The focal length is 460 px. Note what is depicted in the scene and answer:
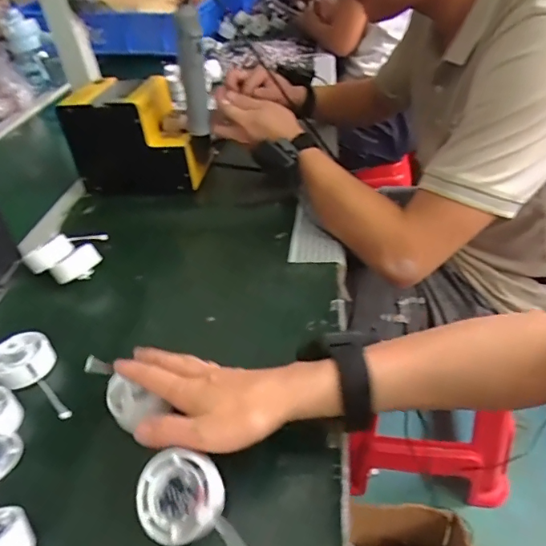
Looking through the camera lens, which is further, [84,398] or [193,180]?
[193,180]

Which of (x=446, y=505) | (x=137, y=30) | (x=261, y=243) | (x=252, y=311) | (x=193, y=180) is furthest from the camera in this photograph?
(x=137, y=30)

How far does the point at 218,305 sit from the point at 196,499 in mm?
223

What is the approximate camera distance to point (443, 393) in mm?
340

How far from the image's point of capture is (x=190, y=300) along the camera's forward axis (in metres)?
0.524

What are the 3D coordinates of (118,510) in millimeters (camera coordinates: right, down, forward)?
(-113, 174, 347)

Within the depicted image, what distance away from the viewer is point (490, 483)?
3.346 ft

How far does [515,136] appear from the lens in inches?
18.02

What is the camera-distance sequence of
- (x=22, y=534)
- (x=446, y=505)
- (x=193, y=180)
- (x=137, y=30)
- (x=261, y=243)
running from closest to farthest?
1. (x=22, y=534)
2. (x=261, y=243)
3. (x=193, y=180)
4. (x=446, y=505)
5. (x=137, y=30)

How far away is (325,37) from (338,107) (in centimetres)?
50.0

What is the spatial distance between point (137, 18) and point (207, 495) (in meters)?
1.335

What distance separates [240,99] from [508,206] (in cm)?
37.1

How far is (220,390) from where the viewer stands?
345 millimetres

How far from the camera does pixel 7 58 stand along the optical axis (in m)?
1.221

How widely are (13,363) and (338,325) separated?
1.053 feet

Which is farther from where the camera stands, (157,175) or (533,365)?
(157,175)

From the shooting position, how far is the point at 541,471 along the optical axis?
997 millimetres

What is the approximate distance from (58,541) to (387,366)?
0.888ft

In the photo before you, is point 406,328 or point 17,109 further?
point 17,109

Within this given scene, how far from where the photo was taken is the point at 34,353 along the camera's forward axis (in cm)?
46.8

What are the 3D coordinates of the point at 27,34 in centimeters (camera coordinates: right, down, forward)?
(-62.7, -60.9, 117.6)

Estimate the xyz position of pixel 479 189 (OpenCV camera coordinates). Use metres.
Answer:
(0.212, -0.086, 0.475)

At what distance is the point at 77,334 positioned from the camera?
1.745 ft
